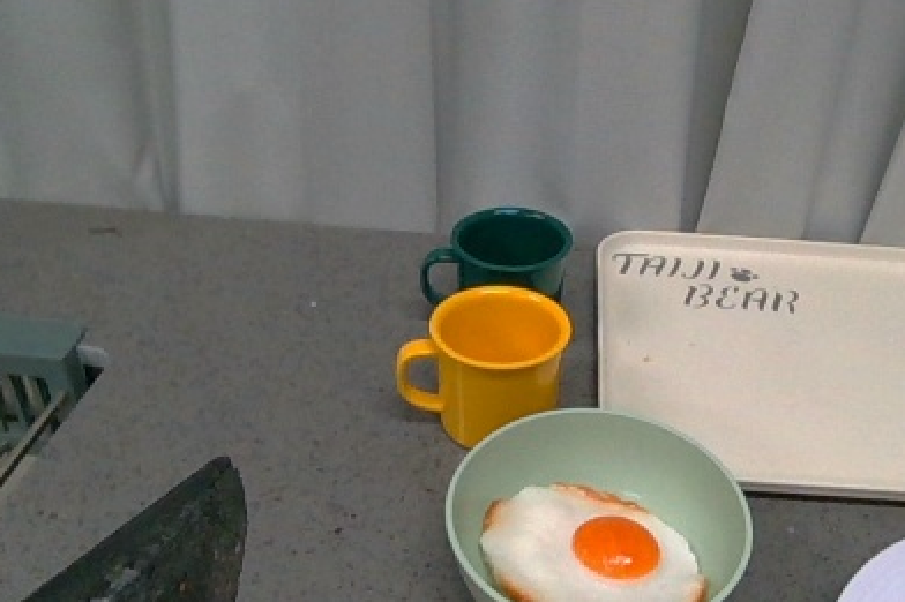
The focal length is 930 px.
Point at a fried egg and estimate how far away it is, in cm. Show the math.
Position in the image: (580, 554)
Edge pixels: (484, 529), (704, 588)
Apparent size = √((704 - 484)² + (588 - 529)²) = 228 px
Physical size ≈ 10.5 cm
Depth = focal length · physical size / apparent size = 930 · 10.5 / 228 = 42.8 cm
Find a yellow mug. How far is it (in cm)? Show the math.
Position in the image: (499, 335)
Edge pixels: (441, 420), (546, 297)
Apparent size = √((546 - 441)² + (420 - 297)²) = 162 px
Physical size ≈ 9.2 cm
Depth = focal length · physical size / apparent size = 930 · 9.2 / 162 = 52.8 cm
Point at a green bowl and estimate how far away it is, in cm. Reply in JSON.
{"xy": [596, 448], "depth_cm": 46.6}
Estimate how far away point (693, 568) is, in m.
0.43
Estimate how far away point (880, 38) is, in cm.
63.5
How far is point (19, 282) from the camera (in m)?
0.66
